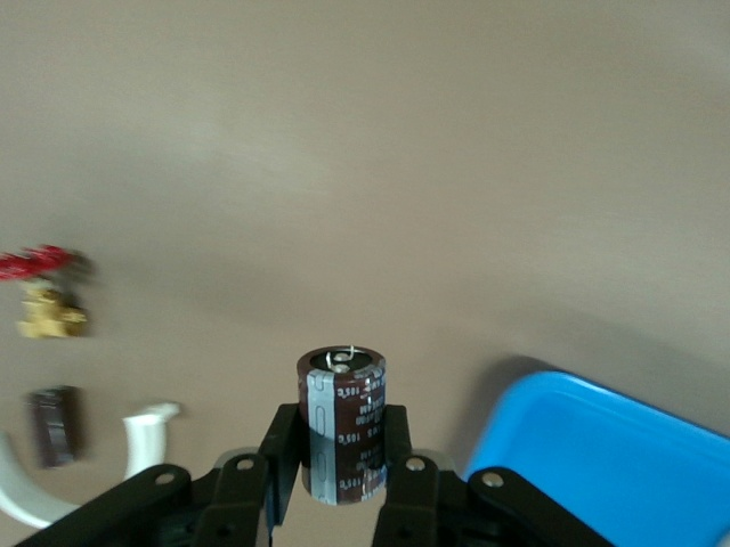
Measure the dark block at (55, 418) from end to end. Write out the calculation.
True span ≈ 6.5 cm
Edges: (51, 389), (63, 465)
Span in the image = √((63 - 51)² + (465 - 389)²) = 77 px
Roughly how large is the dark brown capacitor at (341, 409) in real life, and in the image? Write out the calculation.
True span ≈ 5.1 cm
Edges: (341, 347), (343, 504)
Span in the image = √((343 - 341)² + (504 - 347)²) = 157 px
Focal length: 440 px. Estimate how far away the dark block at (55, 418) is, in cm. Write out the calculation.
Distance = focal length · true span / span in the image = 440 · 6.5 / 77 = 37.1 cm
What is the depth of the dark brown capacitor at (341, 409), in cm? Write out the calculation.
Distance = focal length · true span / span in the image = 440 · 5.1 / 157 = 14.3 cm
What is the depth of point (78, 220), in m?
0.36
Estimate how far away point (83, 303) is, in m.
0.37
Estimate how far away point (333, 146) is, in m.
0.33
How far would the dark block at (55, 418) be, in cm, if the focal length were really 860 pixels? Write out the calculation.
Distance = focal length · true span / span in the image = 860 · 6.5 / 77 = 72.6 cm
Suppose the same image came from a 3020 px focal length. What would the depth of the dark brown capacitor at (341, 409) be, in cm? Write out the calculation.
Distance = focal length · true span / span in the image = 3020 · 5.1 / 157 = 98.1 cm
